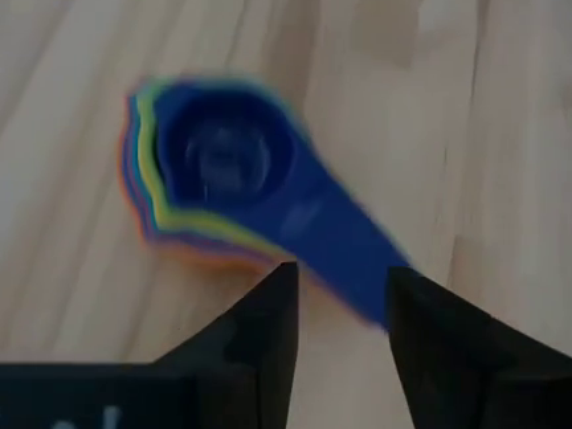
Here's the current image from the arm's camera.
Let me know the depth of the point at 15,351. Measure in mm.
approx. 199 mm
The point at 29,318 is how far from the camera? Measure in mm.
approx. 204 mm
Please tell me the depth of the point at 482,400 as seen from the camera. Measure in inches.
approx. 2.3 in
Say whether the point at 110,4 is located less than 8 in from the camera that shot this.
no
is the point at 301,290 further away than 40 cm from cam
no
